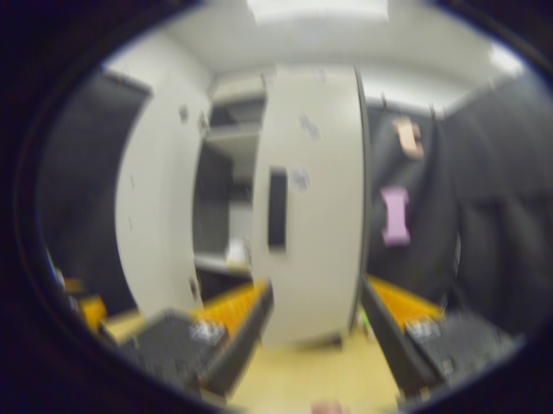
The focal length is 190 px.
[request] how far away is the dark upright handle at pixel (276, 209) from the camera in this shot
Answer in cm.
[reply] 35.6 cm
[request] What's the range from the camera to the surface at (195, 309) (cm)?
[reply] 46.7 cm
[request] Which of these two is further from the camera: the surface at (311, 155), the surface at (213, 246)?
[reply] the surface at (213, 246)
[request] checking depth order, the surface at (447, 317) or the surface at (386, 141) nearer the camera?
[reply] the surface at (447, 317)
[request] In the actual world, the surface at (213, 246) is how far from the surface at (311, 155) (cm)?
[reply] 50.3 cm
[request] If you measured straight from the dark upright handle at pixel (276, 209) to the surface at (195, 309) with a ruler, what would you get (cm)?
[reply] 46.8 cm
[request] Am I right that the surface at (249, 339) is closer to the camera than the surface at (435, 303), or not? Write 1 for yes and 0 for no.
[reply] 1
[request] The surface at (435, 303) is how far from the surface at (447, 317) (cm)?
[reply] 125.3 cm
